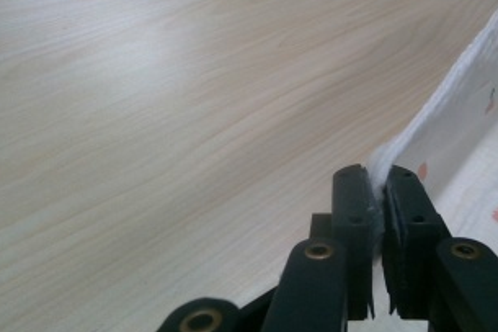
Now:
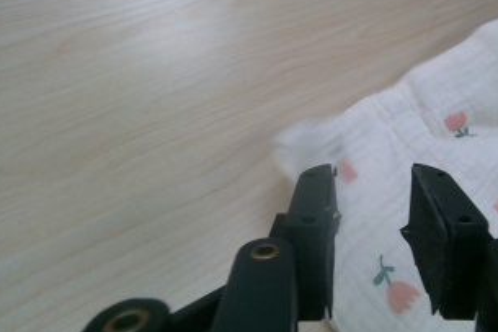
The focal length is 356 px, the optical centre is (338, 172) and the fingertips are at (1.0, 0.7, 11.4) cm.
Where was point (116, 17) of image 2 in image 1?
[57, 46]
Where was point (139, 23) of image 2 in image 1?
[78, 50]
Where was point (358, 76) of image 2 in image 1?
[277, 77]
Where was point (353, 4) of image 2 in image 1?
[273, 18]
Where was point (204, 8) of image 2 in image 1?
[138, 33]
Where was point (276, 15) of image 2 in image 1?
[203, 33]
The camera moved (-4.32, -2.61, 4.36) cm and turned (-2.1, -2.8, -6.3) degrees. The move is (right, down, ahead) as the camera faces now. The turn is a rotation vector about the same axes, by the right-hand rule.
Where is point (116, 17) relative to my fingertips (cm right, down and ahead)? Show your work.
Same point in image 1: (57, 46)
Lens distortion: small
With the camera's turn undone = (57, 46) rotated by (2.1, 2.8, 6.3) degrees = (96, 7)
Shift in x = 96 − 116 = -20 px
Pixels from centre = 96 − 338 = -242 px
Depth = (focal length × move right − pixels from centre × move ahead) / shift = (356 × (-4.32) − (-242) × 4.36) / (-20) = (-1537.92 − (-1055.12)) / (-20) = -482.8 / (-20) = 24.1 cm
Right of the camera ≈ -15.2 cm
Down from the camera ≈ -10.6 cm
From the fingertips = (right, down, depth) − fingertips = (-15.2, -10.6, 24.1) − (1.0, 0.7, 11.4) = (-16.2, -11.3, 12.7) cm
Is that point where the fingertips would close? no
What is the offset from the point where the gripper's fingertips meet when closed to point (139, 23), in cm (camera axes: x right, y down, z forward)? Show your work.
Same point in image 1: (78, 50)
Lens distortion: small
With the camera's turn undone = (78, 50) rotated by (2.1, 2.8, 6.3) degrees = (115, 13)
Shift in x = 115 − 139 = -24 px
Pixels from centre = 115 − 338 = -223 px
Depth = (focal length × move right − pixels from centre × move ahead) / shift = (356 × (-4.32) − (-223) × 4.36) / (-24) = (-1537.92 − (-972.28)) / (-24) = -565.64 / (-24) = 23.6 cm
Right of the camera ≈ -13.3 cm
Down from the camera ≈ -10.0 cm
From the fingertips = (right, down, depth) − fingertips = (-13.3, -10.0, 23.6) − (1.0, 0.7, 11.4) = (-14.3, -10.7, 12.2) cm
Is that point where the fingertips would close? no
